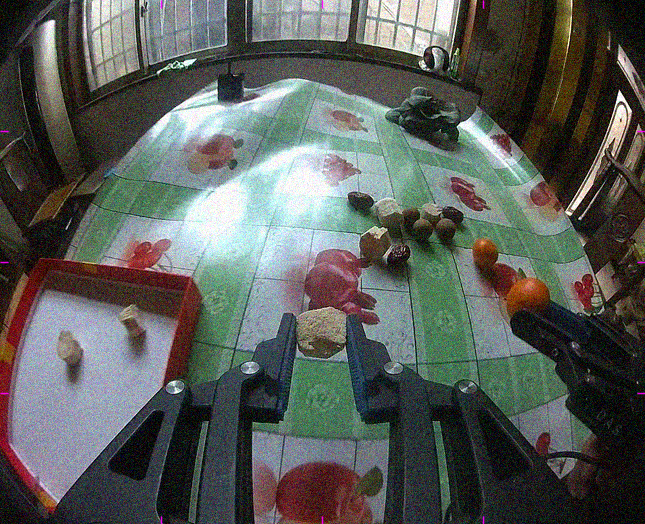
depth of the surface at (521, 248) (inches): 10.6
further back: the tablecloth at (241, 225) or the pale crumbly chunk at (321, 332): tablecloth
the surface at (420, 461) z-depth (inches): 1.6
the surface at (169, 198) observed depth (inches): 10.9
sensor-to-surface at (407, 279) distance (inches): 8.9
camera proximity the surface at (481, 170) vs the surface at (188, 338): surface at (188, 338)
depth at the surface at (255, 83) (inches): 40.2
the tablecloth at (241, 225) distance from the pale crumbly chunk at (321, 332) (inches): 7.3
